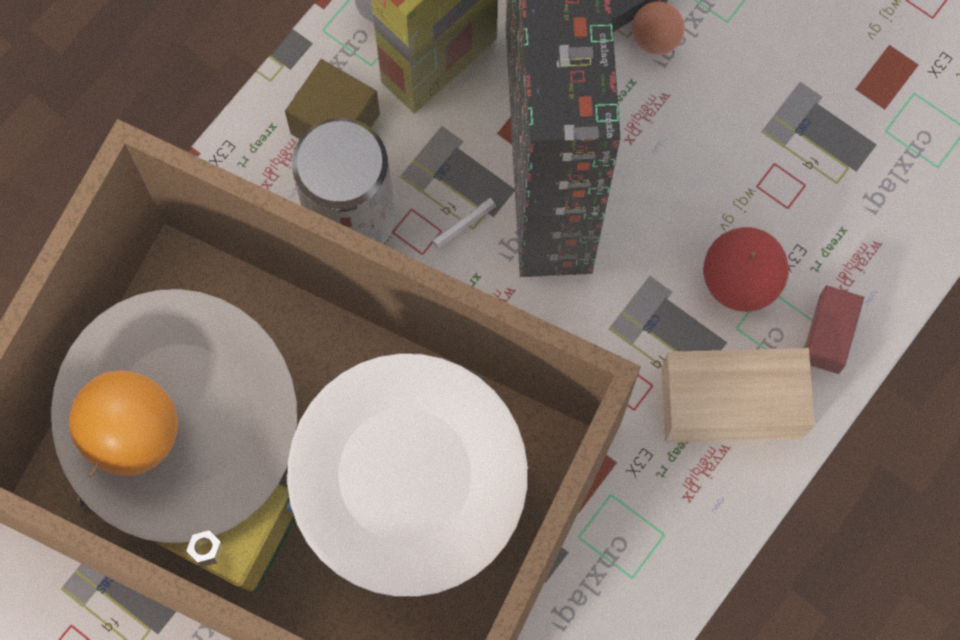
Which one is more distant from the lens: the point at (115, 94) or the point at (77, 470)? The point at (115, 94)
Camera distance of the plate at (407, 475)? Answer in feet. 4.1 feet
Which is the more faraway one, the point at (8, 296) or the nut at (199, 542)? The point at (8, 296)
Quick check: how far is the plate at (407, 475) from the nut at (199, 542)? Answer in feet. 0.5 feet
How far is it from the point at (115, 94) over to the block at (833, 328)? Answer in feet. 3.6 feet
